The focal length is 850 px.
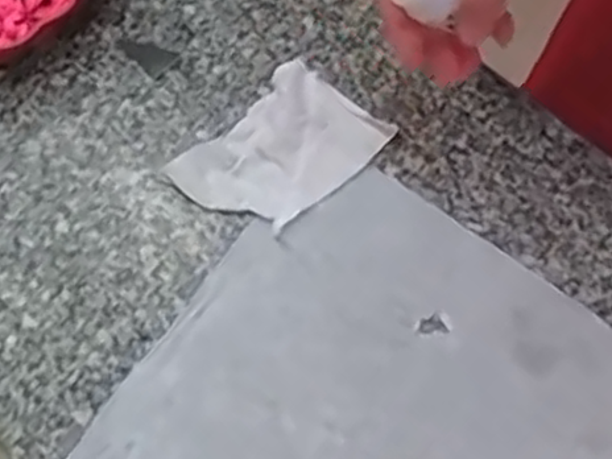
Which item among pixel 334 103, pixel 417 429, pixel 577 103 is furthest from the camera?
pixel 577 103

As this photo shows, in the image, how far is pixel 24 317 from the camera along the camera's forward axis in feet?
1.604

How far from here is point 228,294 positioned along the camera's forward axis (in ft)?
1.619

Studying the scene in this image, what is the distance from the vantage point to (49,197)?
51.1cm

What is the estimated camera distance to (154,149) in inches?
20.52

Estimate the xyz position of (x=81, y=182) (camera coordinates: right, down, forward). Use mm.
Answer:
(-136, -29, 514)

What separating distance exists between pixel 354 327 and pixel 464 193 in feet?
0.347

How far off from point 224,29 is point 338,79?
8.2cm

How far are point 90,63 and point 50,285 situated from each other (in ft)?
0.475

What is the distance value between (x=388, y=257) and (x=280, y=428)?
11.3 cm

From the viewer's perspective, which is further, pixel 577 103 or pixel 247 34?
pixel 577 103

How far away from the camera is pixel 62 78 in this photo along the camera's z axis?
0.535 metres

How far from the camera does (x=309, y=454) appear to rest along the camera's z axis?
46.9 cm

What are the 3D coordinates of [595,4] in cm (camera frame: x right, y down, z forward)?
(18.9, -14.7, 55.3)

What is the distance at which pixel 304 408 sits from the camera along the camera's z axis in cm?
47.8

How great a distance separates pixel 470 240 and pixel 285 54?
0.165m

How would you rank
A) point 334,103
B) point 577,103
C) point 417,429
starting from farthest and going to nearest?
point 577,103 > point 334,103 > point 417,429

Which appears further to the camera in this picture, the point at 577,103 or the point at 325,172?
the point at 577,103

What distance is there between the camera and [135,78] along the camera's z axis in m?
0.534

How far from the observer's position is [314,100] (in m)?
0.524

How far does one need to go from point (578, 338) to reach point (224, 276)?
20.2 cm

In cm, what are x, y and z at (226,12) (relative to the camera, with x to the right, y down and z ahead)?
(-5.2, -14.2, 55.0)
